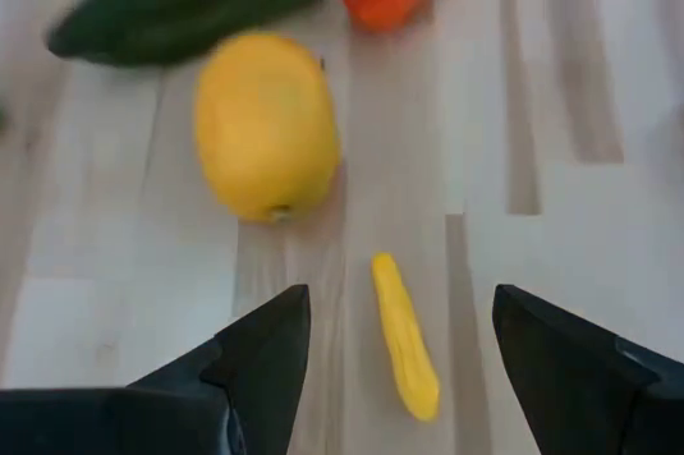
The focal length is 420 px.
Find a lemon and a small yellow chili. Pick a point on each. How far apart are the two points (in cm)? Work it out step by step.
Lemon: pixel (266, 125), depth ≈ 13.4 cm
Small yellow chili: pixel (404, 334), depth ≈ 15.6 cm
Offset across the image ≈ 8.7 cm
Depth offset = 15.6 - 13.4 = 2.2 cm
Total distance = sqrt(offset across the image^2 + depth offset^2) = sqrt(8.7^2 + 2.2^2) = 9.0 cm
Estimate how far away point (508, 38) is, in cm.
20.7
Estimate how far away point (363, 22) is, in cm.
19.3
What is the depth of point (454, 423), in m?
0.161
